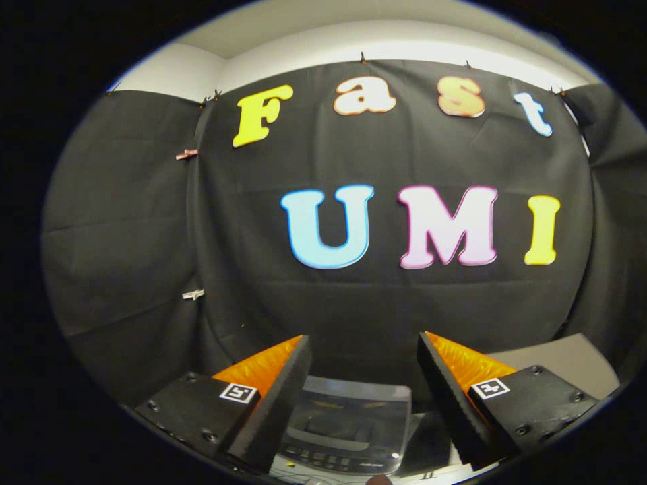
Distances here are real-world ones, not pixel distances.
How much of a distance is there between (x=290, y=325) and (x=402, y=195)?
0.71 m

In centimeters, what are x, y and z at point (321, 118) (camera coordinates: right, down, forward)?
(-3.3, -53.4, 70.9)

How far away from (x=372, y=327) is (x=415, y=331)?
164 mm

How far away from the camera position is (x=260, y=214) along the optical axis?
2.670 feet

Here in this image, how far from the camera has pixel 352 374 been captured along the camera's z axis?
78.3 centimetres

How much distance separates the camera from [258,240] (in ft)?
2.72

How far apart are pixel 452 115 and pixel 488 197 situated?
0.38 m

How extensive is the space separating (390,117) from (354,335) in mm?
938

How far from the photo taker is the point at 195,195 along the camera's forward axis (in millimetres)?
836

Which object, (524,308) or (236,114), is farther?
(236,114)

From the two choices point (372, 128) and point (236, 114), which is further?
point (236, 114)

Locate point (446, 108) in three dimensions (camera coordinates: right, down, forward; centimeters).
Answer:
(41.8, -58.5, 57.7)

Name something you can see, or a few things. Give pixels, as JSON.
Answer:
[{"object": "washing machine", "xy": [338, 444]}]

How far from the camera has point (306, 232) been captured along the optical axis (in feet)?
2.54

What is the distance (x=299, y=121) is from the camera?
28.76 inches

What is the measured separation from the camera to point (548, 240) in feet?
1.63

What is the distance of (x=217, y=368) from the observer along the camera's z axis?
2.806 ft
